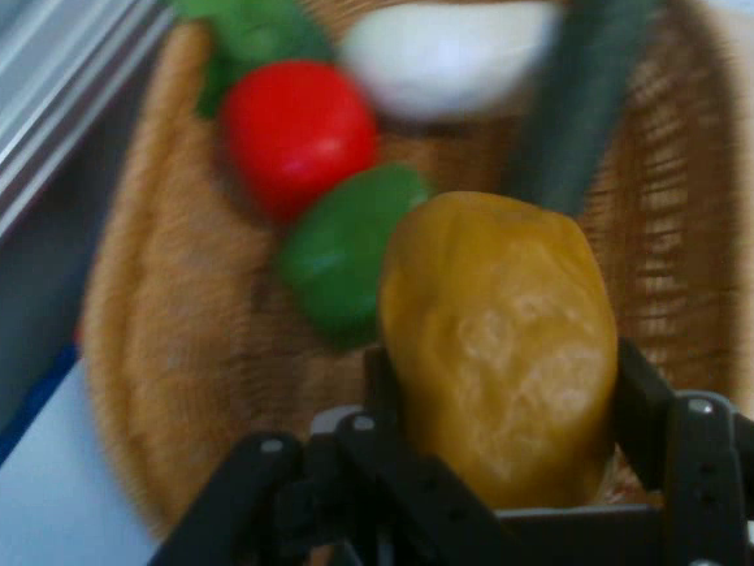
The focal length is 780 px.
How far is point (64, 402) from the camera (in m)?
0.370
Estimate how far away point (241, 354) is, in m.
0.366
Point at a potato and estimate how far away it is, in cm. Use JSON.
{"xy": [499, 346], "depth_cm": 15.5}
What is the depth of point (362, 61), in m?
0.375
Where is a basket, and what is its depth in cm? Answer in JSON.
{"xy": [187, 331], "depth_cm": 35.7}
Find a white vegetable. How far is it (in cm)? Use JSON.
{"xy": [447, 59], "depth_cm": 36.6}
